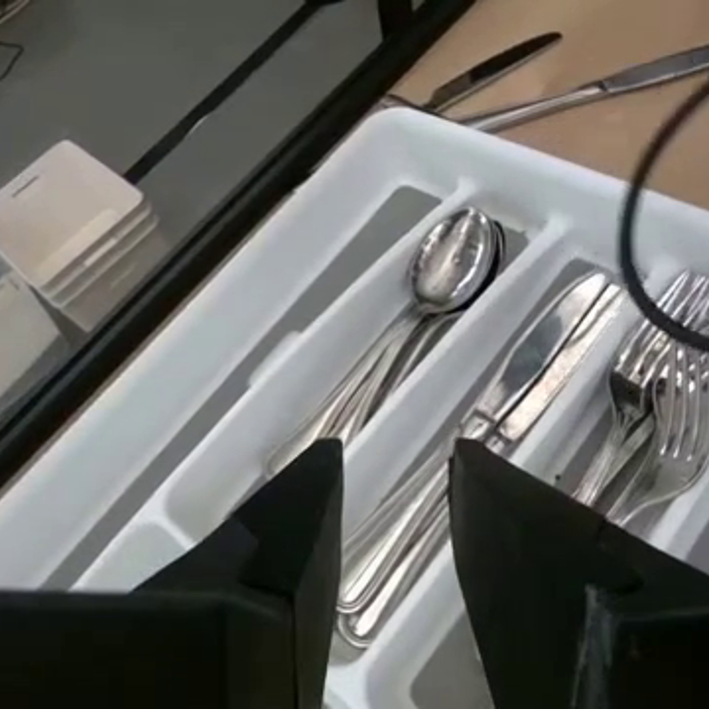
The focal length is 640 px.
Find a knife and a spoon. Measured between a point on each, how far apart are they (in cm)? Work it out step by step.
Knife: pixel (704, 58), depth: about 41.1 cm
Spoon: pixel (455, 264), depth: about 33.6 cm
Gap in the image plane: about 23.1 cm
Depth gap = 41.1 - 33.6 = 7.5 cm
Straight-line distance = sqrt(gap in the image plane^2 + depth gap^2) = sqrt(23.1^2 + 7.5^2) = 24.3 cm
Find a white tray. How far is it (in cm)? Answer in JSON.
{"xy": [412, 150], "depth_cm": 39.0}
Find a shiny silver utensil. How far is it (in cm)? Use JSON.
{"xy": [388, 552], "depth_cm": 28.9}
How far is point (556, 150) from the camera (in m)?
0.402
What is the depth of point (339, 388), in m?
0.338
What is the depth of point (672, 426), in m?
0.274
